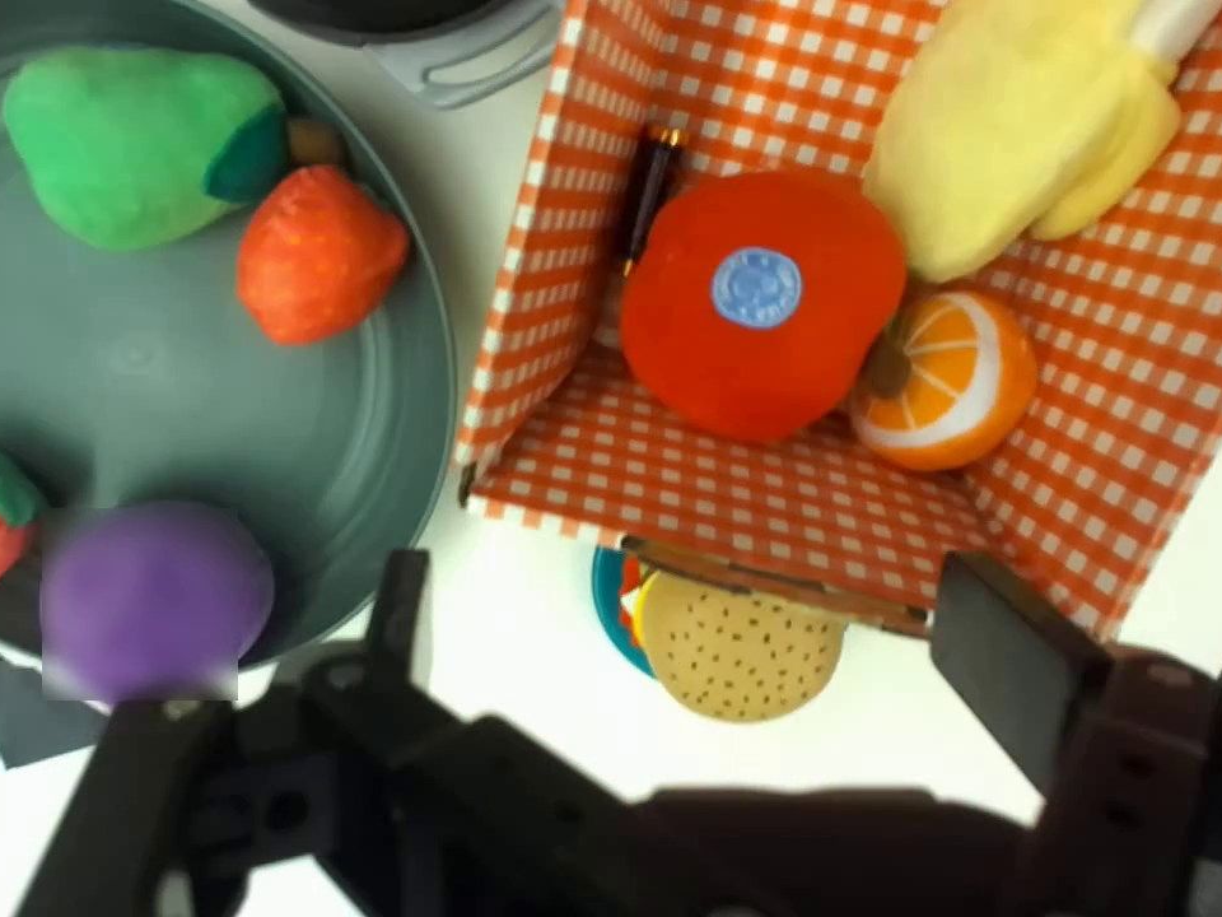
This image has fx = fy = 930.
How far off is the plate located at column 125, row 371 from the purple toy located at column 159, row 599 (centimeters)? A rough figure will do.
9 cm
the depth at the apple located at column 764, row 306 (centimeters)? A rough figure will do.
26 cm
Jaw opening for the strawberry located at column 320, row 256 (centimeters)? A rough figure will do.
5 cm
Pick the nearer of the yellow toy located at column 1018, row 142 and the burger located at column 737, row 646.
the yellow toy
